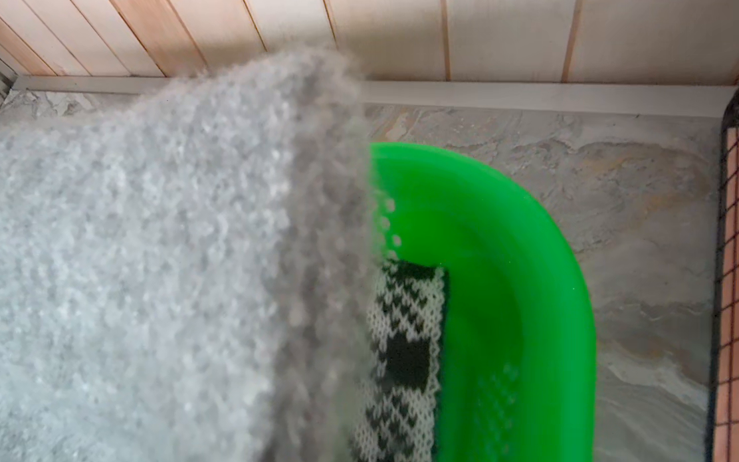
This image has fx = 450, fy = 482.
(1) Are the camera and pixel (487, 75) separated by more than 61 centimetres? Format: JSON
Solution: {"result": false}
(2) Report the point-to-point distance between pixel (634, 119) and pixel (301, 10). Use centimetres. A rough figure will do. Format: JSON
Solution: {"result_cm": 22}
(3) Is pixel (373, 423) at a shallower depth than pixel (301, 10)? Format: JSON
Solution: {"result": true}
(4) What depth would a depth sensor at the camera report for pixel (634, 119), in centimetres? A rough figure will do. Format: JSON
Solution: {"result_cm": 29}
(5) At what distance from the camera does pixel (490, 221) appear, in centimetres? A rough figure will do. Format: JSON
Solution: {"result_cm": 17}
